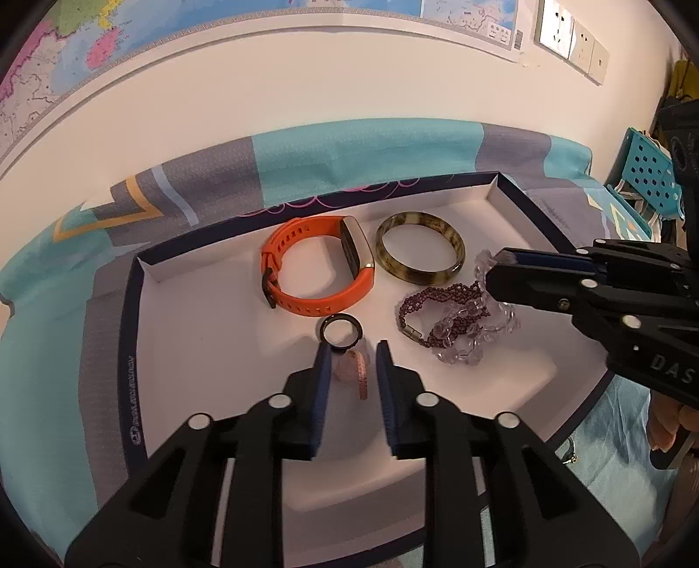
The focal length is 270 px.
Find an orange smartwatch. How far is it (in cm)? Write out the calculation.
Position in the image: (345, 229)
Edge pixels: (261, 266), (374, 266)
Apparent size = 374 − 261 = 113 px
Physical size ≈ 6.2 cm
Depth = focal length × physical size ÷ apparent size = 270 × 6.2 ÷ 113 = 14.8 cm
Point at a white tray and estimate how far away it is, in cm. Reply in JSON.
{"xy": [214, 350], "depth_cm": 12.9}
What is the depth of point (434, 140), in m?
0.242
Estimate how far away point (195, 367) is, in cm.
12.2
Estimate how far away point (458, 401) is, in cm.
11.9
